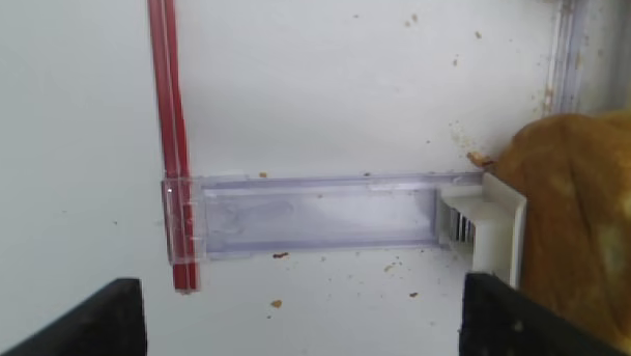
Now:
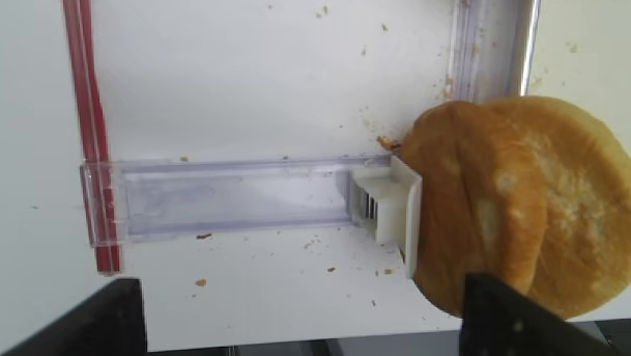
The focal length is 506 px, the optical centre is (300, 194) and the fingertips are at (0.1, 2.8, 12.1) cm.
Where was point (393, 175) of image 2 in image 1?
[486, 195]
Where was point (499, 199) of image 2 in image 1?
[627, 225]
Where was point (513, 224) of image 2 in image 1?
out of view
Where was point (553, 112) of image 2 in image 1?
out of view
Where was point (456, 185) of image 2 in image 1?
[570, 207]
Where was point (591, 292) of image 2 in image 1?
out of view
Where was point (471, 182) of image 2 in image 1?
[590, 204]
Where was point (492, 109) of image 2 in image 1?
[609, 123]
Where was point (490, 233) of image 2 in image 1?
[615, 262]
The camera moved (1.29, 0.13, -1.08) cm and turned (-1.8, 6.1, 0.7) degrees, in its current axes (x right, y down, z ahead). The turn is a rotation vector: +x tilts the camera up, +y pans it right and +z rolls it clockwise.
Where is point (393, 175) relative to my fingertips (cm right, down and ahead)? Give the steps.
Same point in image 1: (486, 195)
Lens distortion: small
With the camera's turn undone = (486, 195) rotated by (1.8, -6.1, -0.7) degrees = (427, 177)
Disparity in x = 427 − 393 = 34 px
Pixels from centre = 427 − 300 = 127 px
Depth = (focal length × move right − pixels from centre × move ahead) / disparity = (506 × 1.29 − 127 × (-1.08)) / 34 = (652.74 − (-137.16)) / 34 = 789.9 / 34 = 23.2 cm
Right of the camera = (x − centre x) × depth / focal length = (393 − 300) × 23.2 / 506 = 4.3 cm
Down from the camera = (y − centre y) × depth / focal length = (175 − 194) × 23.2 / 506 = -0.9 cm
Offset = (right, down, depth) − fingertips = (4.3, -0.9, 23.2) − (0.1, 2.8, 12.1) = (4.2, -3.7, 11.1) cm
Between the fingers? no
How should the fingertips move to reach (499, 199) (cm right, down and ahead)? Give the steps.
Same point in image 1: (627, 225)
Lens distortion: small
With the camera's turn undone = (627, 225) rotated by (1.8, -6.1, -0.7) degrees = (555, 204)
Disparity in x = 555 − 499 = 56 px
Pixels from centre = 555 − 300 = 255 px
Depth = (focal length × move right − pixels from centre × move ahead) / disparity = (506 × 1.29 − 255 × (-1.08)) / 56 = (652.74 − (-275.4)) / 56 = 928.14 / 56 = 16.6 cm
Right of the camera = (x − centre x) × depth / focal length = (499 − 300) × 16.6 / 506 = 6.5 cm
Down from the camera = (y − centre y) × depth / focal length = (199 − 194) × 16.6 / 506 = 0.2 cm
Offset = (right, down, depth) − fingertips = (6.5, 0.2, 16.6) − (0.1, 2.8, 12.1) = (6.4, -2.6, 4.5) cm
Between the fingers? no
